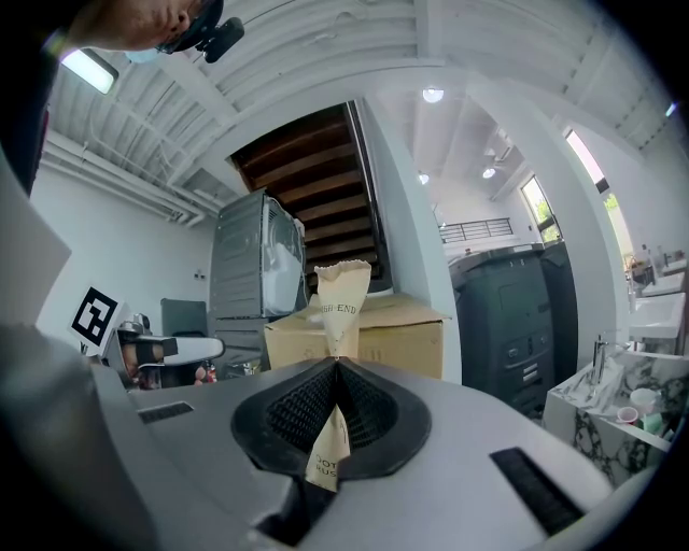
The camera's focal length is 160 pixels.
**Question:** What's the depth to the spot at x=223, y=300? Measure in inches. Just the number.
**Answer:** 34.6

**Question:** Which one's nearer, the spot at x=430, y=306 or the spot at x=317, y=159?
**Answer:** spot at x=430, y=306

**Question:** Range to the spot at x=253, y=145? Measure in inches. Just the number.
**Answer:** 51.4

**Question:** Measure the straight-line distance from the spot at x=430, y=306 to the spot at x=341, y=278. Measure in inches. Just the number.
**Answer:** 22.5

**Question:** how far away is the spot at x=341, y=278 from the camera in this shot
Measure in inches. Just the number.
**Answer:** 4.7

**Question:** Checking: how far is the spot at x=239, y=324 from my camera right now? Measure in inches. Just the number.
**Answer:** 32.5

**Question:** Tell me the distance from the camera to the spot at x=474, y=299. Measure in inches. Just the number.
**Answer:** 25.9

